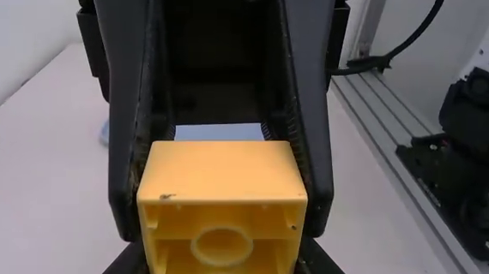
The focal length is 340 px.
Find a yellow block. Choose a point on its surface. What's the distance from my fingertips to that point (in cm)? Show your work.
Where the fingertips would meet: at (224, 239), depth ≈ 9.5 cm
Yellow block: at (222, 170), depth ≈ 6.8 cm
Ahead = object depth - fingertip depth = 6.8 - 9.5 = -2.7 cm
Right of the fingertips ≈ 0.0 cm
Down from the fingertips ≈ -2.4 cm
Total distance = √(ahead² + right² + down²) = √((-2.7)² + 0.0² + (-2.4)²) = 3.6 cm
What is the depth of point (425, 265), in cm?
39.4
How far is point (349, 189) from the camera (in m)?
0.500
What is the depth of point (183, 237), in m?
0.066
